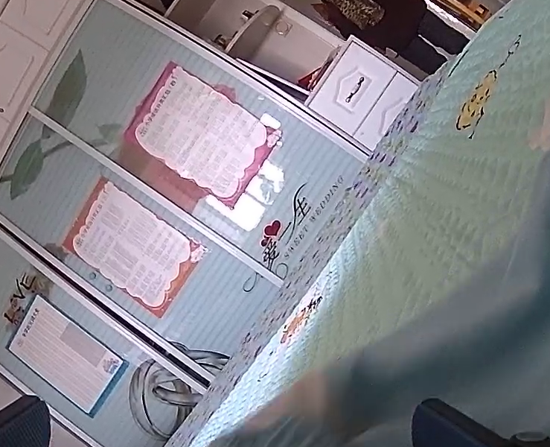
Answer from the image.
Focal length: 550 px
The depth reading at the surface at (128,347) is 2.70m.
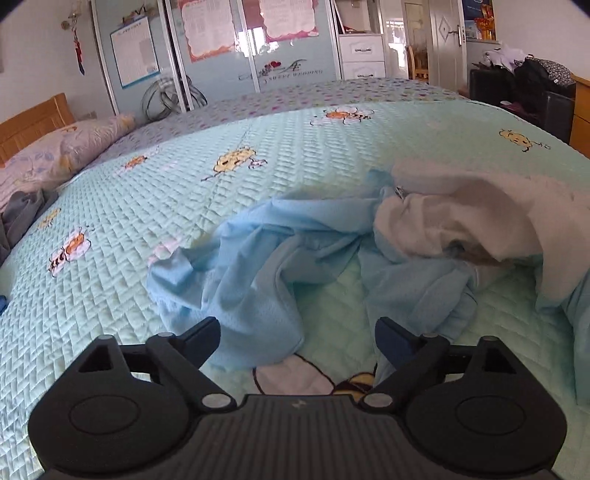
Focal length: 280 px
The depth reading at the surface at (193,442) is 0.04m.
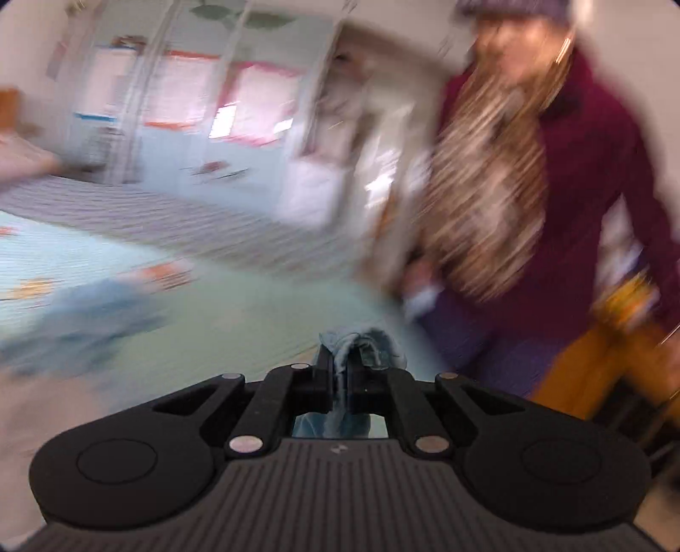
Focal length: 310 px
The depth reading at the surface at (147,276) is 0.56m.
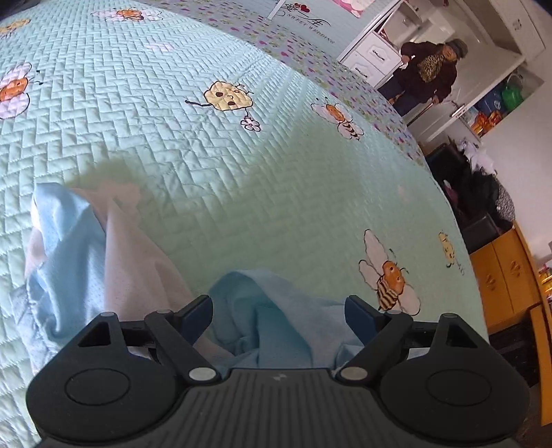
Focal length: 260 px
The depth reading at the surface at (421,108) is 2.34m.
